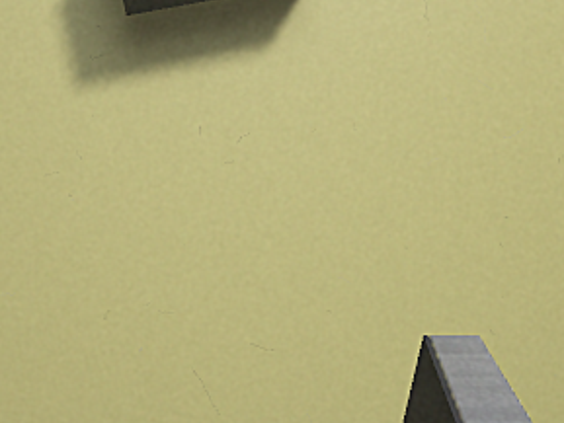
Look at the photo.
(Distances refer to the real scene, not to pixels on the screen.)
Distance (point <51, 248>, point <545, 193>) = 223 mm.
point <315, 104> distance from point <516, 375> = 155 mm.
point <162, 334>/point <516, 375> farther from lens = Point <516, 375>.
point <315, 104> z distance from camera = 297 mm.
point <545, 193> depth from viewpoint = 333 mm.
